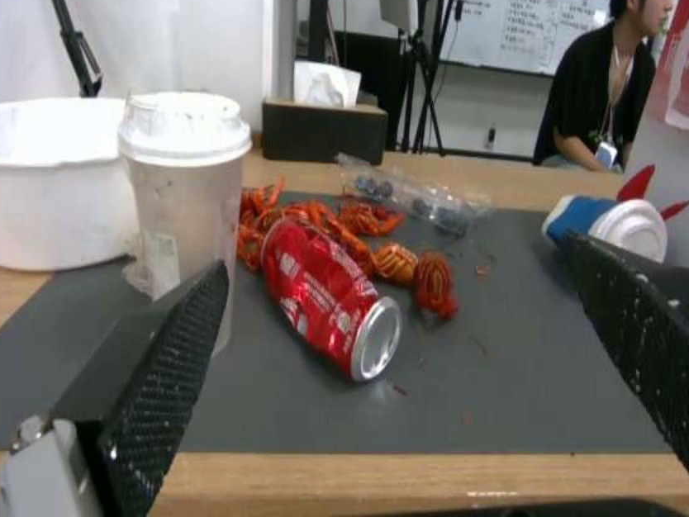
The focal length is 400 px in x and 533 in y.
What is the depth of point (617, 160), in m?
1.860
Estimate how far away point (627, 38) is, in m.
1.710
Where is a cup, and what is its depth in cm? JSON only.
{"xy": [183, 139], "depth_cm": 24.8}
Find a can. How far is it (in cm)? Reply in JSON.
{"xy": [330, 301], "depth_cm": 31.9}
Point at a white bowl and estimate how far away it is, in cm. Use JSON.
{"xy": [49, 204], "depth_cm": 35.7}
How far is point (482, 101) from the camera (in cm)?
293.7
